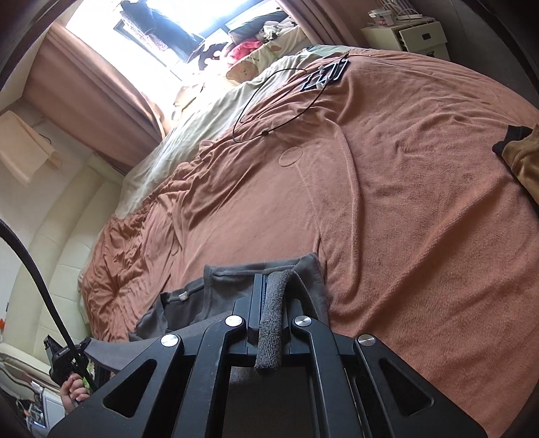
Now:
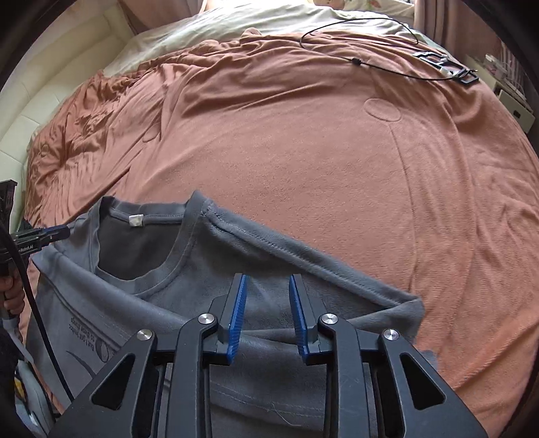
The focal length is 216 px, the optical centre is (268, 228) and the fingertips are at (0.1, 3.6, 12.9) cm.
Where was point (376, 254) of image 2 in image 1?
[294, 246]
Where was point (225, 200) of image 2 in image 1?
[223, 263]
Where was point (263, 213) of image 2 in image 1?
[241, 259]
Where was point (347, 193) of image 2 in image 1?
[276, 225]
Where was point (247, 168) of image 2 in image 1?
[229, 241]
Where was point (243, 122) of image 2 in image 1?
[221, 217]
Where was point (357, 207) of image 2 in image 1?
[282, 229]
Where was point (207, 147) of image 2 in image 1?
[208, 241]
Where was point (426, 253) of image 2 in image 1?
[326, 226]
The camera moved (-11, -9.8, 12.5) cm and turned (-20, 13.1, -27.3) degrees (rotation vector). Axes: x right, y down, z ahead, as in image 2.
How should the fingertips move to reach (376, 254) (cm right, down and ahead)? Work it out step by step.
Same point in image 1: (294, 246)
Lens distortion: too large to triangulate
Estimated depth: about 17.0 cm
Right of the camera: about 9.4 cm
Down from the camera: about 2.3 cm
From the fingertips = (right, down, depth) - fingertips = (9.4, 2.3, 17.0) - (0.1, 3.6, 12.9) = (9.3, -1.3, 4.1) cm
Between the fingers? no
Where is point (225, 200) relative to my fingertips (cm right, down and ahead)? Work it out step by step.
Same point in image 1: (223, 263)
Lens distortion: small
Without the rotation = (223, 263) rotated by (20, -13.1, 27.3) degrees = (174, 149)
Shift in x = 174 - 225 = -51 px
Pixels from centre = 174 - 268 = -94 px
Depth = (focal length * move right - pixels from centre * move ahead) / shift = (216 * (-11) - (-94) * 12.5) / (-51) = (-2376 - (-1175)) / (-51) = -1201 / (-51) = 23.5 cm
Right of the camera = (x - centre x) * depth / focal length = (225 - 268) * 23.5 / 216 = -4.7 cm
Down from the camera = (y - centre y) * depth / focal length = (200 - 228) * 23.5 / 216 = -3.0 cm
From the fingertips = (right, down, depth) - fingertips = (-4.7, -3.0, 23.5) - (0.1, 3.6, 12.9) = (-4.8, -6.6, 10.6) cm
Between the fingers? no
